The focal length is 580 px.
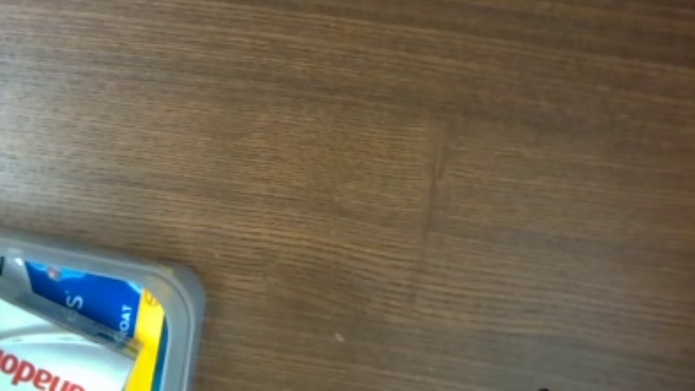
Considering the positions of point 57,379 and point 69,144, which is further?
point 69,144

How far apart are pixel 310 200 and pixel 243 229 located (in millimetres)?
37

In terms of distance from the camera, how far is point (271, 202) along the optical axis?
291 mm

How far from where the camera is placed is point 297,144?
0.293 meters

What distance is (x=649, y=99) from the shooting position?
304mm

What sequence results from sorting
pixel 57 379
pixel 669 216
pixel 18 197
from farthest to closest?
pixel 669 216, pixel 18 197, pixel 57 379

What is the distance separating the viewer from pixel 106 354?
0.228 metres

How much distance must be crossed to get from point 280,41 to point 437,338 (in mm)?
170

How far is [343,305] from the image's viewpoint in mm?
292

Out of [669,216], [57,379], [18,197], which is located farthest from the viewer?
[669,216]

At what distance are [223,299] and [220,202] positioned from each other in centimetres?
5.0

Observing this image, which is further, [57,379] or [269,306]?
[269,306]

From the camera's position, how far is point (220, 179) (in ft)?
0.950

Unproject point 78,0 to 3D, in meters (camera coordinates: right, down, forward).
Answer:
(-0.142, -0.103, 0.287)

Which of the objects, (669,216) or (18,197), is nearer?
(18,197)

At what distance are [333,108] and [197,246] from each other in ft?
0.325

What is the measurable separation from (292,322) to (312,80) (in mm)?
124

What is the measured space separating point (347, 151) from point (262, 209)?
52mm

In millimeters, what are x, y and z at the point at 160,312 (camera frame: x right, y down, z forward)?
(-86, 54, 253)

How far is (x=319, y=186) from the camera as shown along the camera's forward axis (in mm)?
293

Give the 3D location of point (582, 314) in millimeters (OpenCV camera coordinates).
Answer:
(115, 59, 300)

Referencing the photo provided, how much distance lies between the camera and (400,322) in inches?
11.56

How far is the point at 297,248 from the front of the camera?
0.291 meters
